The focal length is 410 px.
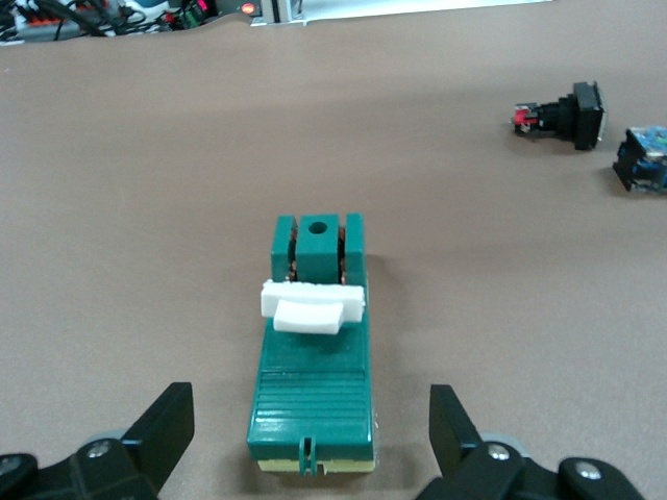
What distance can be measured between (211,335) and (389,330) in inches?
3.52

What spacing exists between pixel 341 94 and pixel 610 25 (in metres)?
0.38

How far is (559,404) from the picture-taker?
16.6cm

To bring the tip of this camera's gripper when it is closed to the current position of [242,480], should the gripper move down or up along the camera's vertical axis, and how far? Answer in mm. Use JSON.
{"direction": "down", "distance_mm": 25}

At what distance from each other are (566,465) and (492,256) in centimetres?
14.6

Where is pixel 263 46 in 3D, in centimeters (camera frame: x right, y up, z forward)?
(-9.8, 27.8, 53.6)

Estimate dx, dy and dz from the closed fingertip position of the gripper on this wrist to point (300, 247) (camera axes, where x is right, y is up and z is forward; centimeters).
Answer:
(-0.5, 6.5, 1.3)

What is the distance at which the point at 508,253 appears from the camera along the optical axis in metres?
0.23

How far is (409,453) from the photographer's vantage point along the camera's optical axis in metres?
0.16

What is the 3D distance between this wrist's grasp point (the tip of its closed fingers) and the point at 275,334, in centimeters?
3.3

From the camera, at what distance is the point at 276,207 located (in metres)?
0.28

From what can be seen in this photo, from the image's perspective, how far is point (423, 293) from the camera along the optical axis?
8.45 inches

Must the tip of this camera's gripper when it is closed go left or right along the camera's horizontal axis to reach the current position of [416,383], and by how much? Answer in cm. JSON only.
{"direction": "right", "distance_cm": 4.5}

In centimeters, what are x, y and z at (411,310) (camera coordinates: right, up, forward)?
(3.8, -2.9, 20.7)

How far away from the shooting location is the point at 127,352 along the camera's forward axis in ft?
0.65

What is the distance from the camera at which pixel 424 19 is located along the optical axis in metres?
0.58

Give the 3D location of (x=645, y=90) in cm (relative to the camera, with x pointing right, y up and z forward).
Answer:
(28.4, 15.1, 36.8)

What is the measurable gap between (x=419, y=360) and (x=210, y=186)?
20.1cm

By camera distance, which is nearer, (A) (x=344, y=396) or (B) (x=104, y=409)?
(A) (x=344, y=396)

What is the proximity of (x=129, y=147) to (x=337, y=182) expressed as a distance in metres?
0.20

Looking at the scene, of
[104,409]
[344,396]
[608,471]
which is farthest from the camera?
[104,409]

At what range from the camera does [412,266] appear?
22.9cm

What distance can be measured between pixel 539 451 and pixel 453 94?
333mm

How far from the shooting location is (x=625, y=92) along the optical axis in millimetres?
369

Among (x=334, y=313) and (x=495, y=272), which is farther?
(x=495, y=272)

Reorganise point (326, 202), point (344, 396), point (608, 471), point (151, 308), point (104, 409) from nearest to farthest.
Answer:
point (608, 471), point (344, 396), point (104, 409), point (151, 308), point (326, 202)

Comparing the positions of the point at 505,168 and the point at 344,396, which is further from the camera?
the point at 505,168
